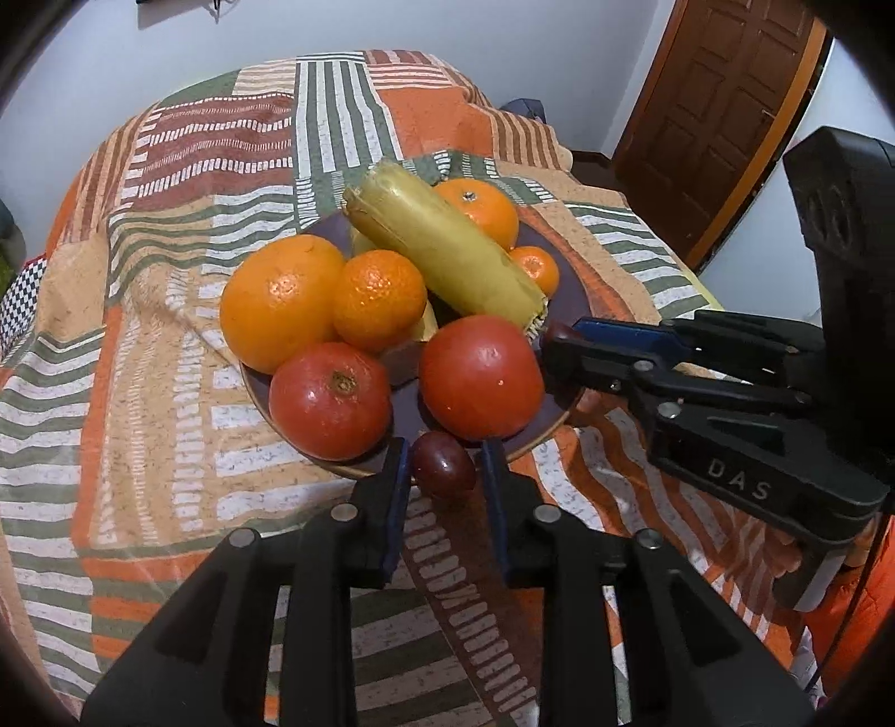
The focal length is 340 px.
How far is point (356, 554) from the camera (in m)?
0.068
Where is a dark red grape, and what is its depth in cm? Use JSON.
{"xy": [445, 467], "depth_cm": 11.0}
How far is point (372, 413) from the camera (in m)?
0.116
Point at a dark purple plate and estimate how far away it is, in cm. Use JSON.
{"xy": [567, 291], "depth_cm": 19.0}
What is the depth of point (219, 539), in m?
0.110
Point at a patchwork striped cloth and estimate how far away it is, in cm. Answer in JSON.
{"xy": [168, 392], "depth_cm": 14.0}
